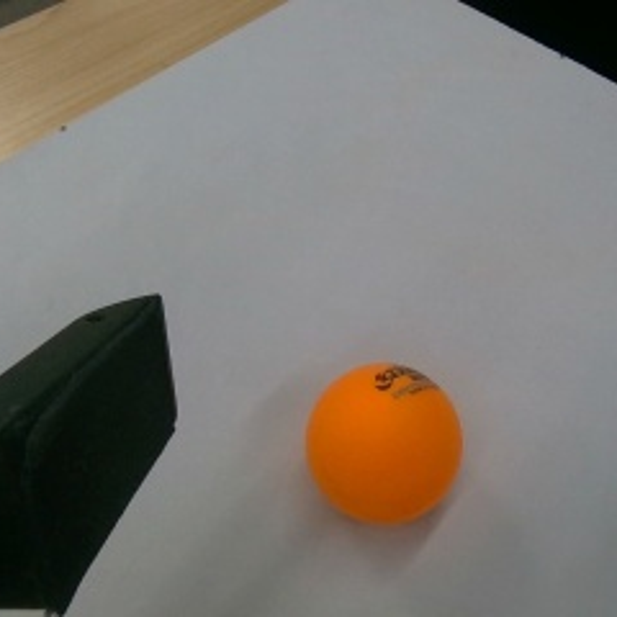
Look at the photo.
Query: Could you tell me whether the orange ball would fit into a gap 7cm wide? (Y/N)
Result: Y
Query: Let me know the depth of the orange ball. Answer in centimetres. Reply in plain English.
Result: The distance between the camera and the orange ball comes out to 12.9cm.
